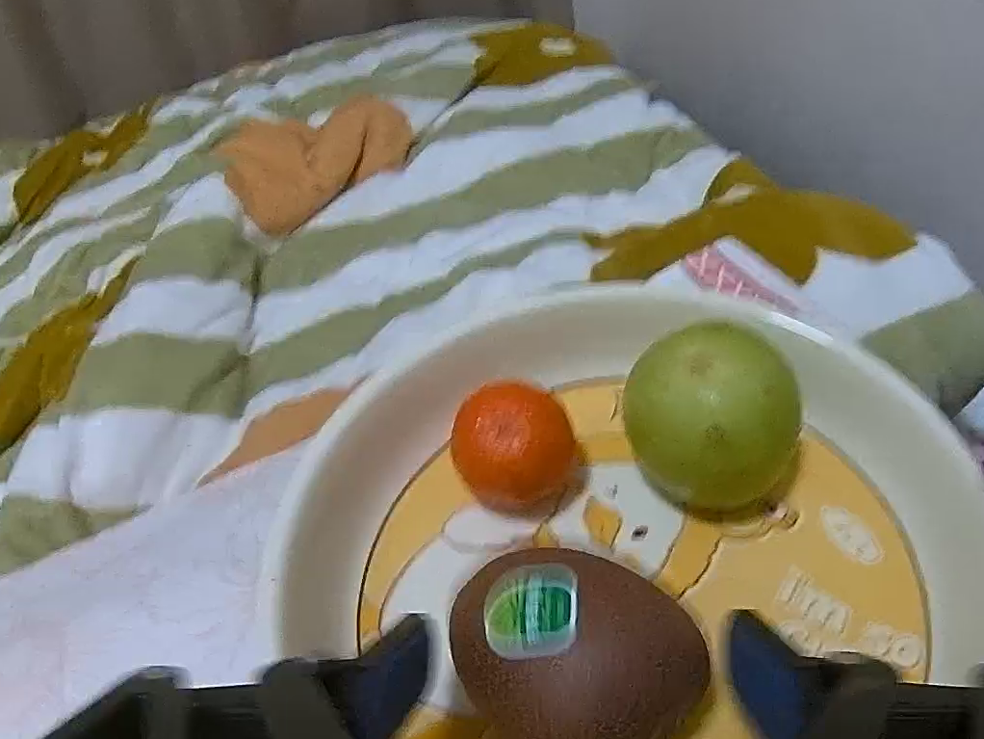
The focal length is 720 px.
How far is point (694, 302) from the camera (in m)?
0.232
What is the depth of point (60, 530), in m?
0.387
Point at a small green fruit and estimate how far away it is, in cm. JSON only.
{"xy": [710, 399], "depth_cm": 18.9}
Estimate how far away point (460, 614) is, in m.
0.160
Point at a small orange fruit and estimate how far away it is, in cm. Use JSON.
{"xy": [511, 434], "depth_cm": 20.0}
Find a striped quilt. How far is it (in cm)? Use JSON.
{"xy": [212, 338], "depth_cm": 51.5}
